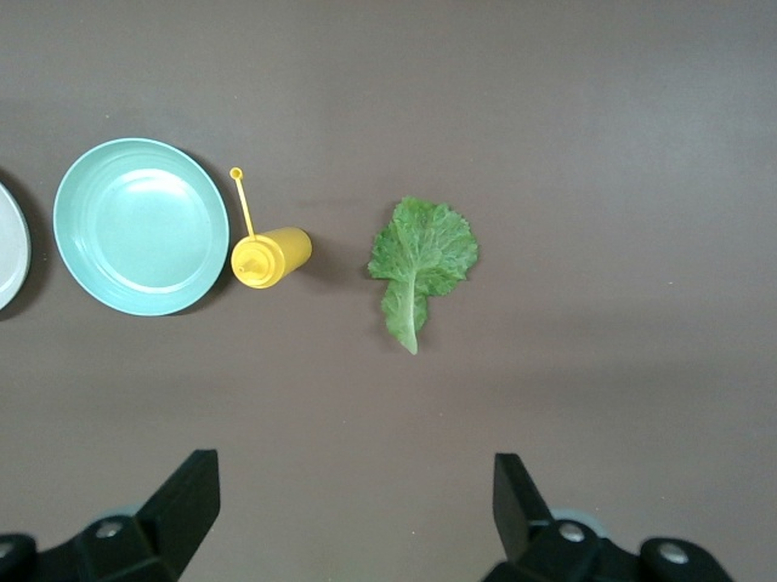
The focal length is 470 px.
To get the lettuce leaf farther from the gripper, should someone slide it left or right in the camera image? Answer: Right.
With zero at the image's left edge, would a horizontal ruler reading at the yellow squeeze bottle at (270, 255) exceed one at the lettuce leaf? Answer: No.
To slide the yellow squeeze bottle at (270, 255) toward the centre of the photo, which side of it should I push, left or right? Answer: Left.
